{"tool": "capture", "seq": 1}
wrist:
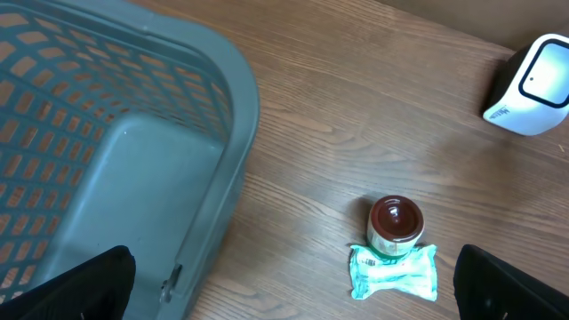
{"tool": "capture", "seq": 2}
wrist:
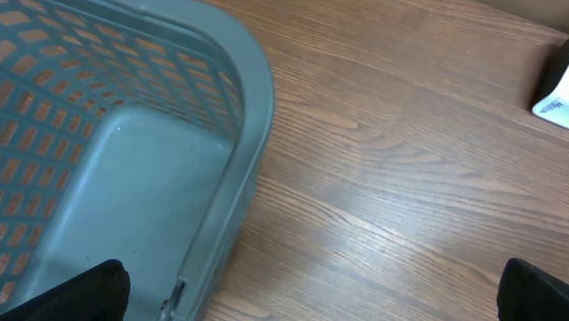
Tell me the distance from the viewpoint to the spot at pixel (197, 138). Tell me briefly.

About 46.0 cm.

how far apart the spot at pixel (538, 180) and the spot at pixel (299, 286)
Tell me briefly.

Close to 36.1 cm.

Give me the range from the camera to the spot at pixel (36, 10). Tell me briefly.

Around 27.2 cm.

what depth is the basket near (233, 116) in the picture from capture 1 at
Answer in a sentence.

Its depth is about 19.5 cm.

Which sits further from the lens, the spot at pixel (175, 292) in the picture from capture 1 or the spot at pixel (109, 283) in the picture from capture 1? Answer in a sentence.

The spot at pixel (175, 292) in the picture from capture 1 sits farther back.

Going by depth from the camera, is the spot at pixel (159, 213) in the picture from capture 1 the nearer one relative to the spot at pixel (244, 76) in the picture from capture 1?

no

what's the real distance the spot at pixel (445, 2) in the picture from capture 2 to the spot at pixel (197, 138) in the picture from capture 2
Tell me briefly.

About 42.5 cm.

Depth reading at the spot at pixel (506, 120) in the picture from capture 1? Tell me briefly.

45.2 cm from the camera.

